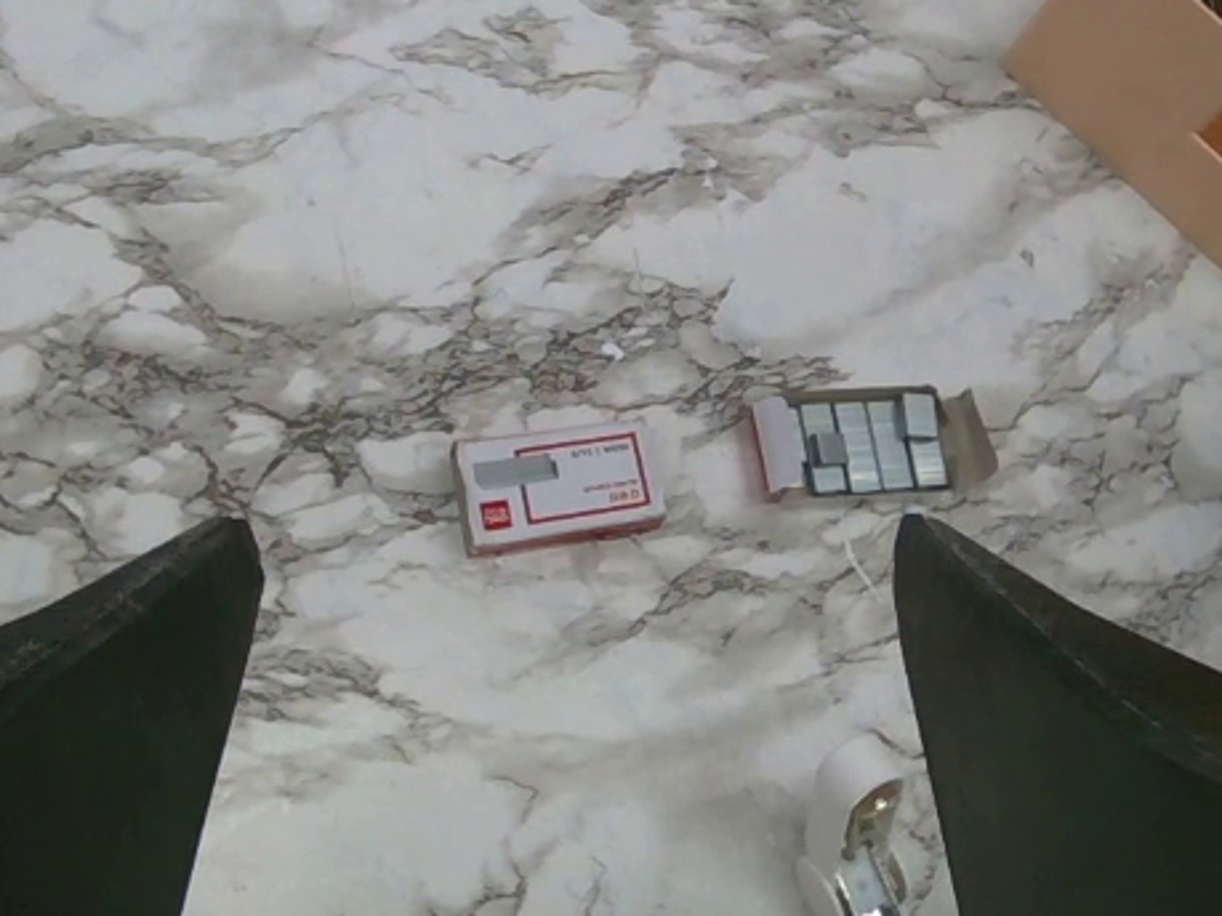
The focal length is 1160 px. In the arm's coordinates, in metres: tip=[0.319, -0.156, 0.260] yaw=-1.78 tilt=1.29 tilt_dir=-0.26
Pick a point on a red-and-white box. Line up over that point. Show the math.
Red-and-white box: pixel (557, 488)
Going straight down, the gripper lands at: (459, 760)
Offset right in the image ≈ 0.028 m
Offset up in the image ≈ 0.087 m
Image right, in the arm's axes = (cos(yaw), sin(yaw)) = (cos(-1.78), sin(-1.78)) = (-0.208, -0.978)
Image up, in the arm's axes = (-sin(yaw), cos(yaw)) = (0.978, -0.208)
Move = offset right × image right + offset up × image up = 0.028 × (-0.208, -0.978) + 0.087 × (0.978, -0.208) = (0.079, -0.045) m
Goal = tip + move = (0.319, -0.156) + (0.079, -0.045) = (0.398, -0.201) m
Distance to move = √(0.079² + (-0.045)²) = 0.091 m
Lined up already (within 0.02 m)? 0.091 ≥ 0.02, so no
